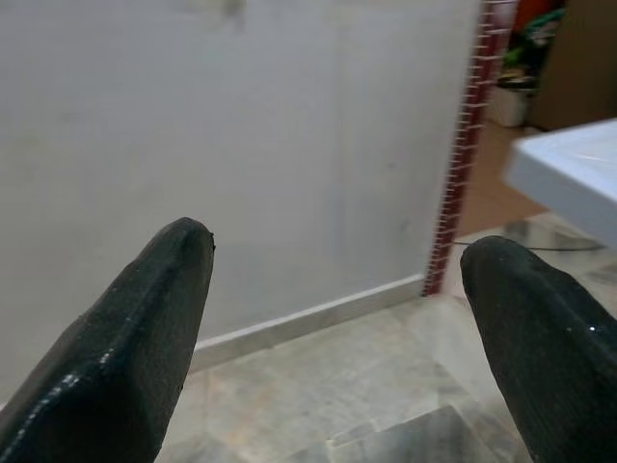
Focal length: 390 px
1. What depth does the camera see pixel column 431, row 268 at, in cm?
Around 114.3 cm.
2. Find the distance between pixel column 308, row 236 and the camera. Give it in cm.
Around 92.0 cm.
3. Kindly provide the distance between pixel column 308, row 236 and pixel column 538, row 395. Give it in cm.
My estimate is 85.0 cm.
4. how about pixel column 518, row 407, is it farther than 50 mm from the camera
yes
